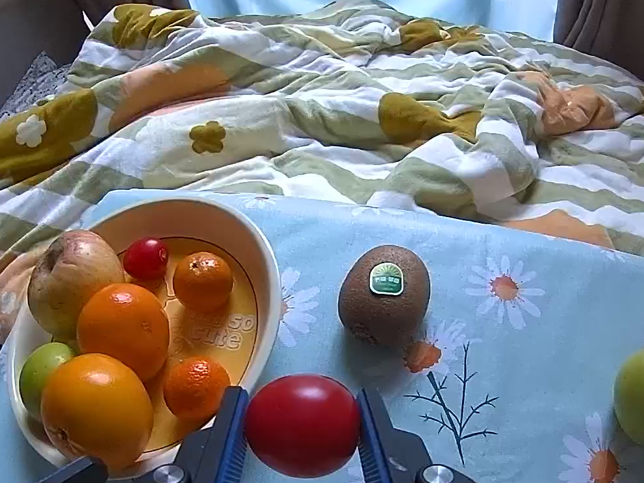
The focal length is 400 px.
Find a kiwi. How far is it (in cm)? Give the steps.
Position in the image: (382, 303)
Opposite edges: (344, 281), (426, 308)
Span in the image = sqrt((426 - 344)**2 + (308 - 281)**2) = 86 px
Physical span ~ 4.8 cm
Distance = focal length * physical span / span in the image = 400 * 4.8 / 86 = 22.3 cm
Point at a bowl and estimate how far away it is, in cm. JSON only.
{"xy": [238, 335], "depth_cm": 24.0}
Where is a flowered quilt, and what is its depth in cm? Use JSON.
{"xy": [357, 100], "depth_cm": 61.6}
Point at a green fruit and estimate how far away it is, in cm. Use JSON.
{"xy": [46, 359], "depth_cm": 19.4}
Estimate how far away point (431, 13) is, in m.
1.052
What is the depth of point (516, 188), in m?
0.491
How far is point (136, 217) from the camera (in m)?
0.284
